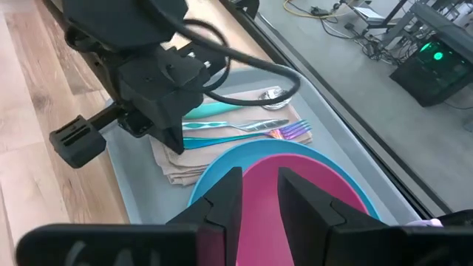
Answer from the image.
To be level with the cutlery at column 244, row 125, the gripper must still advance 25.5 centimetres.
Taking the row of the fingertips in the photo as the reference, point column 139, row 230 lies below it.
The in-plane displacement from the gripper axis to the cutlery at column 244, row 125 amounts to 0.2 centimetres left and 6.2 centimetres down.
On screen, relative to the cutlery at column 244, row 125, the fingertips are lower.
